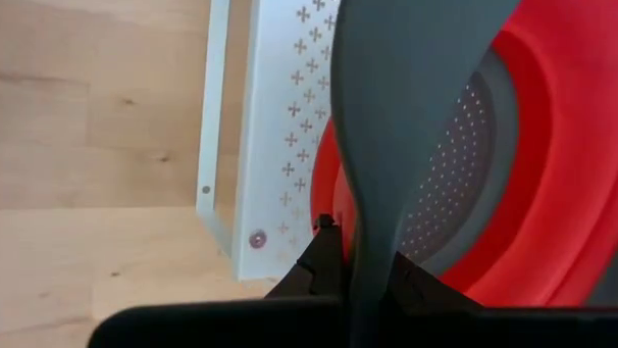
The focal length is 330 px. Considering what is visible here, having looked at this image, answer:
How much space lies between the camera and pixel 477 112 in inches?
6.32

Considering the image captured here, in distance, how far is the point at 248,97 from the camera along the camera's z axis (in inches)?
6.50

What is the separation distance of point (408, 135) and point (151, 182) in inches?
10.04

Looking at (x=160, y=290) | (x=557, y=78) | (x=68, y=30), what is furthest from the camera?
(x=160, y=290)

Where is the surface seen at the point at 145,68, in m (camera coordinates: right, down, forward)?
(-0.126, -0.081, 0.257)

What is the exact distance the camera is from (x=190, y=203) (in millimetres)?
287

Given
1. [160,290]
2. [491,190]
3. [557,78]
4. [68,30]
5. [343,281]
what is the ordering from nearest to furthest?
[343,281]
[557,78]
[491,190]
[68,30]
[160,290]

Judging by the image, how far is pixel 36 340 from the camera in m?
0.251

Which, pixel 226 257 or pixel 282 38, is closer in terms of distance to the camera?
pixel 282 38

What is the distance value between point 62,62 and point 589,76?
1.037ft

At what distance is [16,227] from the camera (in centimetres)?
23.5

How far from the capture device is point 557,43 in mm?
144

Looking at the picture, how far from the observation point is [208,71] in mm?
277

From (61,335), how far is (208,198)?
0.152 m

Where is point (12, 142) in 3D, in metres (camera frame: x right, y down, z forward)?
(-0.202, -0.022, 0.227)

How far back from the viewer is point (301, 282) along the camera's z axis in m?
0.067

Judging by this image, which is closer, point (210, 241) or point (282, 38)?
point (282, 38)

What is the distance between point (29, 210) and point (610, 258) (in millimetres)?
363

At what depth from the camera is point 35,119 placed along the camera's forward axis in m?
0.231

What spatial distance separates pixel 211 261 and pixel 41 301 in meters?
0.126

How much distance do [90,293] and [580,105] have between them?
1.145ft

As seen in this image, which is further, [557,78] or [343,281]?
[557,78]

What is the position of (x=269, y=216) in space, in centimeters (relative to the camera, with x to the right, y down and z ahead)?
(-2.1, 2.3, 17.6)
